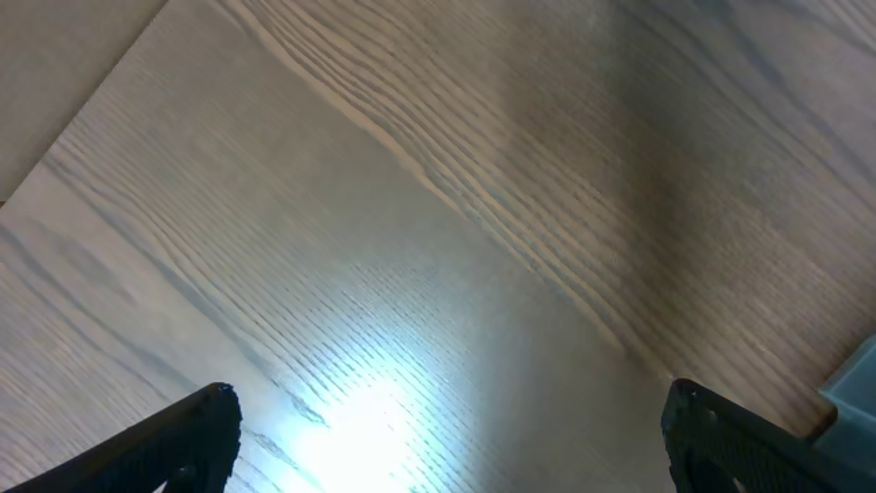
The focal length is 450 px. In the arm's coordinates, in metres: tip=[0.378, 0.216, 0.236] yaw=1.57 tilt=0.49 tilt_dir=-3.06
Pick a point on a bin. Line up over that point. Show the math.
Bin: at (854, 390)
Spot straight below the gripper: (453, 301)
Error right in the image ≈ 0.290 m
Error up in the image ≈ -0.059 m
Image right, in the arm's axes = (cos(yaw), sin(yaw)) = (cos(1.57), sin(1.57)) = (0.001, 1.000)
Image up, in the arm's axes = (-sin(yaw), cos(yaw)) = (-1.000, 0.001)
Move = error right · image right + error up · image up = 0.290 · (0.001, 1.000) + (-0.059) · (-1.000, 0.001) = (0.059, 0.290) m
Target = tip + move = (0.378, 0.216) + (0.059, 0.290) = (0.437, 0.506) m
Distance to move = √(0.059² + 0.290²) = 0.296 m
Already lined up (within 0.02 m)? 0.296 ≥ 0.02, so no
